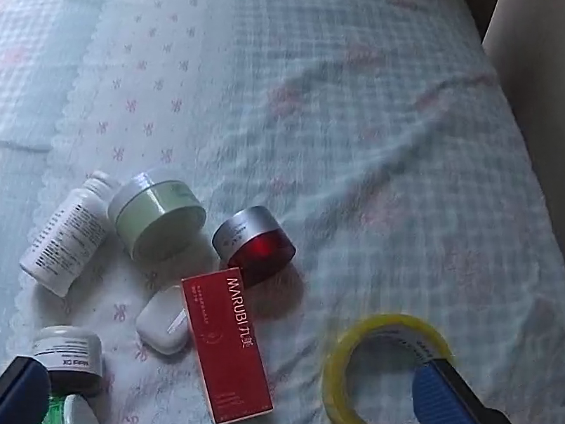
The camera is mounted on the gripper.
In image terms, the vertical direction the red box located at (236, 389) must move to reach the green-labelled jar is up.
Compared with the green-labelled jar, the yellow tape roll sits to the right in the photo.
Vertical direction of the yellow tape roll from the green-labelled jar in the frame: down
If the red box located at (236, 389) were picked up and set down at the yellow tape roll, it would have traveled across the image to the right.
